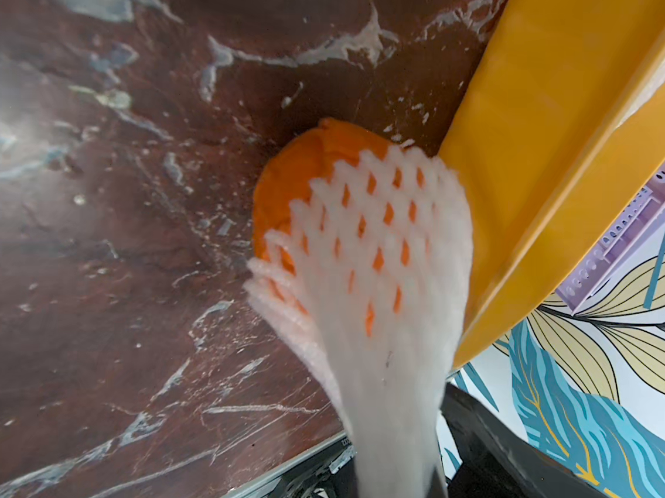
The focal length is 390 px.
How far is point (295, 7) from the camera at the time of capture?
0.343 ft

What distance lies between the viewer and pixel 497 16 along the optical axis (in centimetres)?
14.8

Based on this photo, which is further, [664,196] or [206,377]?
[664,196]

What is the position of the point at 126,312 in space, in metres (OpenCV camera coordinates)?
(-0.068, 0.019, 0.150)

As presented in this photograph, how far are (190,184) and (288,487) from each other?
1.259 feet

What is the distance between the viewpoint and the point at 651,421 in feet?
1.706

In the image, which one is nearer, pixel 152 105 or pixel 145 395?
pixel 152 105

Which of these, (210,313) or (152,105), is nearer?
(152,105)

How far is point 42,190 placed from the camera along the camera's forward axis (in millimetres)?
106

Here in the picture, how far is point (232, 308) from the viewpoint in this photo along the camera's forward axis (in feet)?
0.602

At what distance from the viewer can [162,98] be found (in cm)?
10.4

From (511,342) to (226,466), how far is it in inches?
20.56

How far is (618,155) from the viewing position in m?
0.233

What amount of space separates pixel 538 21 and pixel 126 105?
134 mm

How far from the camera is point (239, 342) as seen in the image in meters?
0.206

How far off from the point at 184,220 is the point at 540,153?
12.5cm

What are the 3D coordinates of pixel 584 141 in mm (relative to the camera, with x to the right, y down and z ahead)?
(84, -33, 118)

